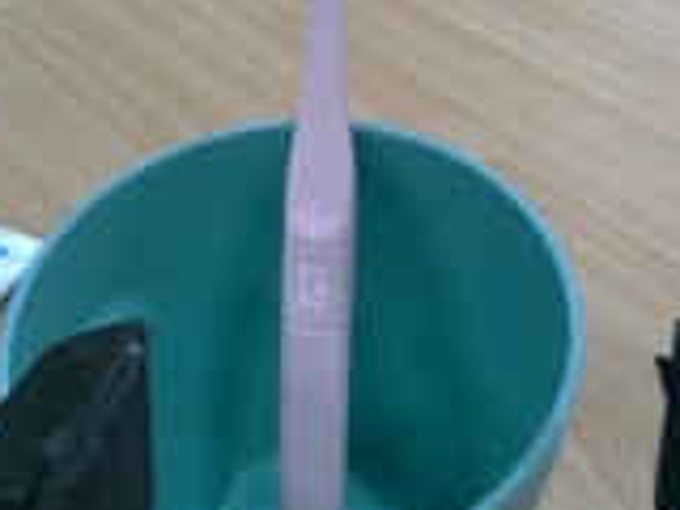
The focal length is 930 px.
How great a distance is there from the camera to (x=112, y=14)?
37.5 centimetres

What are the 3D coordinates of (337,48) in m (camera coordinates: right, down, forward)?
(0.000, -0.034, 0.157)

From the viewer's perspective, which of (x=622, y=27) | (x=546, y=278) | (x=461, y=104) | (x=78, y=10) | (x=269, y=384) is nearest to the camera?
(x=546, y=278)

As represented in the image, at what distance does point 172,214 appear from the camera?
16.9 cm

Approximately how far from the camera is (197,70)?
345mm

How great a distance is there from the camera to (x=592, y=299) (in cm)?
25.9

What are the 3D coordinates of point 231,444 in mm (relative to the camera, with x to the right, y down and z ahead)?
(-26, 45, 217)

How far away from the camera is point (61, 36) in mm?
368

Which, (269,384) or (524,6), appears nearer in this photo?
(269,384)

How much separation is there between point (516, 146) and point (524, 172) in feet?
0.040

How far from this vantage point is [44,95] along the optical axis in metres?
0.343

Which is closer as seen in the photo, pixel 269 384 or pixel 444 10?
pixel 269 384

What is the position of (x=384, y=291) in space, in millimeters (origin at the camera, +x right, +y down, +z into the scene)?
(9, 8, 186)

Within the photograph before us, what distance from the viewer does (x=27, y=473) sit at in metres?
0.069

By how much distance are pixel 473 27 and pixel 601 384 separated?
0.523 feet

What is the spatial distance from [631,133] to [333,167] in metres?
0.176

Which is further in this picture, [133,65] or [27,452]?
[133,65]

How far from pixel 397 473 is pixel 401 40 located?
0.592 feet

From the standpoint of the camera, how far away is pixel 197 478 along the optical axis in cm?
21.1

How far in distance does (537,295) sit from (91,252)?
7.5cm

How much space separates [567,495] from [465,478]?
0.031 meters

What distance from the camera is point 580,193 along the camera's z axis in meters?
0.287

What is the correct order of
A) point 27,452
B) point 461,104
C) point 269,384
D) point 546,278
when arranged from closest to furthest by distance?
point 27,452, point 546,278, point 269,384, point 461,104
